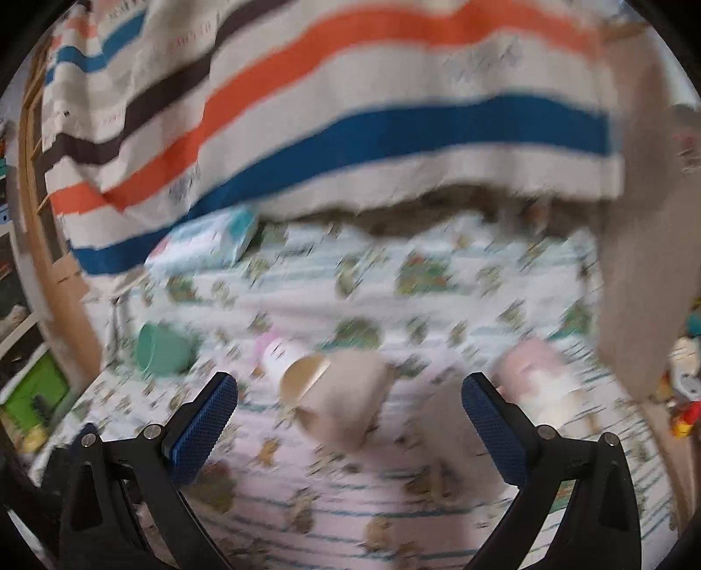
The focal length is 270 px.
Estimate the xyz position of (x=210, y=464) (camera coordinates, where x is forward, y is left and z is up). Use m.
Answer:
(0.246, 0.169, -0.203)

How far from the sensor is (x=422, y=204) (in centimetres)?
44.8

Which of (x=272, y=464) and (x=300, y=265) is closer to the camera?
(x=272, y=464)

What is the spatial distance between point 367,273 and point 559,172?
10.88 inches

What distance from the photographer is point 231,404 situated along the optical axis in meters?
0.100

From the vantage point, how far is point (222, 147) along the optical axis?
0.343m

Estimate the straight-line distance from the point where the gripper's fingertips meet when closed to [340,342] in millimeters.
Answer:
302

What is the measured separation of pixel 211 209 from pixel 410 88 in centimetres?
39.0

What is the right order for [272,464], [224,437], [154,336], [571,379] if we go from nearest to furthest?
[571,379] → [272,464] → [224,437] → [154,336]

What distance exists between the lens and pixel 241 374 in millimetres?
389

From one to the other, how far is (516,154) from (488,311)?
23.1 cm

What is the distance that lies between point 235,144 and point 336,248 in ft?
0.746

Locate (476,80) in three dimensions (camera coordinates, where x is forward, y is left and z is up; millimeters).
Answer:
(229, -159, 271)

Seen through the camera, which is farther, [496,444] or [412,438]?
[412,438]

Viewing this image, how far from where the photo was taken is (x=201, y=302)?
0.409 m

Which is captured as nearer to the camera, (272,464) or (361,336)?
(272,464)

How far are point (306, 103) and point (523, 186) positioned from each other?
280 millimetres

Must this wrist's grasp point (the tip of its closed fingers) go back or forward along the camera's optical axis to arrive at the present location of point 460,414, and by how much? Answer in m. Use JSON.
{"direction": "forward", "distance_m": 0.071}

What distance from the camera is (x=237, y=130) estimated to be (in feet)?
1.050

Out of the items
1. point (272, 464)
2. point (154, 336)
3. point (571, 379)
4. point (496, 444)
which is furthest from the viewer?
point (154, 336)

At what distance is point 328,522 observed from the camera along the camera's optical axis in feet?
0.606

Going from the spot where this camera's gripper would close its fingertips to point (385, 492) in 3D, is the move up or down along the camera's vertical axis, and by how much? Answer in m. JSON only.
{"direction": "down", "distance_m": 0.154}

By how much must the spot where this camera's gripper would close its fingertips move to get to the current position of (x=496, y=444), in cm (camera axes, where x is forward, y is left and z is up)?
(-5.7, -4.9, -1.5)

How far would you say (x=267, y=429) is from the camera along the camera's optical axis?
29.7cm

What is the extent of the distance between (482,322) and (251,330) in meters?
0.370

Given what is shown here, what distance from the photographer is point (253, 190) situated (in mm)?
389

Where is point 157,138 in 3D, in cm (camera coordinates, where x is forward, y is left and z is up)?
(32.1, 33.8, 27.6)
